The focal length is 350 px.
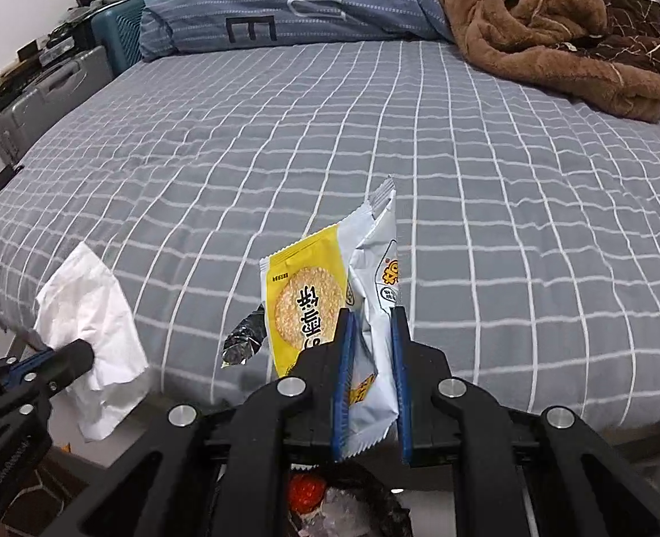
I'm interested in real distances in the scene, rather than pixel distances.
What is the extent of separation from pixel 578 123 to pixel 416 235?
396 millimetres

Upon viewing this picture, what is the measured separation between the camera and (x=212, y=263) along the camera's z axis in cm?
31.0

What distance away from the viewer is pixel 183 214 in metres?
0.365

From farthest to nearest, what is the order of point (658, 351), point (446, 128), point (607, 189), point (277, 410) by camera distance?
point (446, 128) > point (607, 189) > point (658, 351) > point (277, 410)

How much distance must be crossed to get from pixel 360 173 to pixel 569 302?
0.830 ft

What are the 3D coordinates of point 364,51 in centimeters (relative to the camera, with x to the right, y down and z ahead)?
(7.0, -51.8, 72.6)

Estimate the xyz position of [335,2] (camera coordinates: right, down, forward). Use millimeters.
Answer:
(-7, -665, 706)

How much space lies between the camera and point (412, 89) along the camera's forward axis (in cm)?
54.1

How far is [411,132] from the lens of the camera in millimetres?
431

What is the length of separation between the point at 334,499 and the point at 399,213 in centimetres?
44.5

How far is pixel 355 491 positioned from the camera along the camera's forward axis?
444 mm

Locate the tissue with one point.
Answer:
(92,324)

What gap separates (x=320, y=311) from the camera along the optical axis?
153 millimetres

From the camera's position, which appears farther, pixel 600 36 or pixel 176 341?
pixel 600 36

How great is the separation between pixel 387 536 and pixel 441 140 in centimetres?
54.5

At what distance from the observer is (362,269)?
14.0 centimetres

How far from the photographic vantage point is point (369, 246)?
0.142 meters

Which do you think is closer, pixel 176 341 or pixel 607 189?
pixel 176 341
